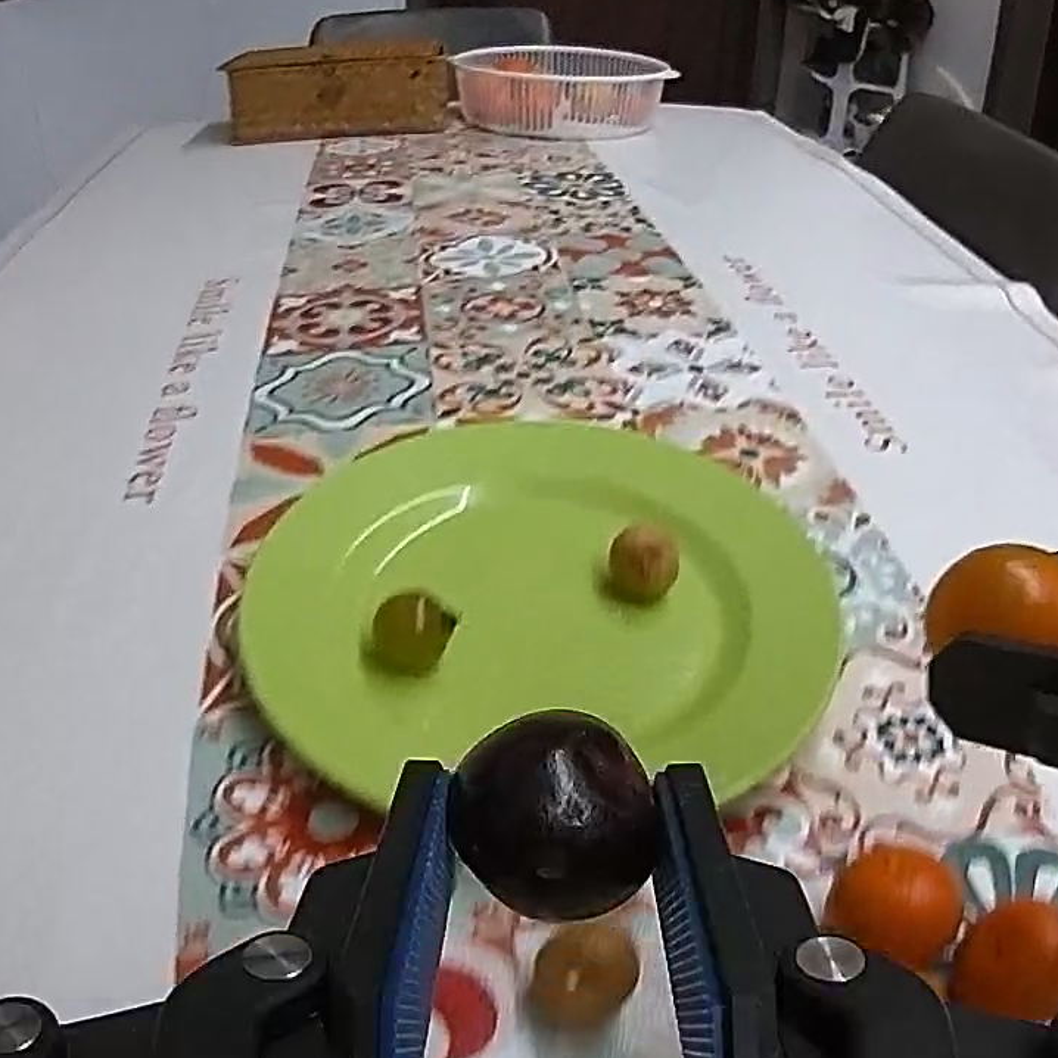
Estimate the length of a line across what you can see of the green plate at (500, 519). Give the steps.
True span ~ 21.8 cm
Edges: (239, 618), (835, 608)
Span in pixels = sqrt((835 - 239)**2 + (618 - 608)**2) = 596 px
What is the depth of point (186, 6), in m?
1.545
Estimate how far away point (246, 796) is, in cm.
27.6
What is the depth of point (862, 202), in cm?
82.3
